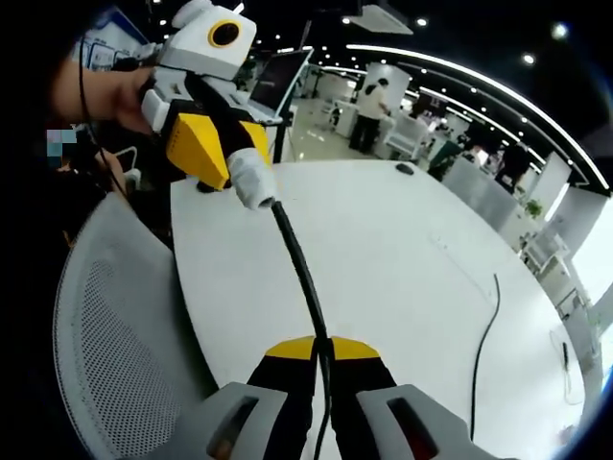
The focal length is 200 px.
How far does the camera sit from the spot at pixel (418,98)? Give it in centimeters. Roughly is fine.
around 247 centimeters
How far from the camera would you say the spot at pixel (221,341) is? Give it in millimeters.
around 219 millimeters
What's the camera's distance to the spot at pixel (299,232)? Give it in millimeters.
around 404 millimeters
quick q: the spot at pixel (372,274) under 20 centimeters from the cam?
no
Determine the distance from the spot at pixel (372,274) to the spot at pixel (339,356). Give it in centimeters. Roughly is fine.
around 30 centimeters
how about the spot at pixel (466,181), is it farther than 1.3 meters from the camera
no
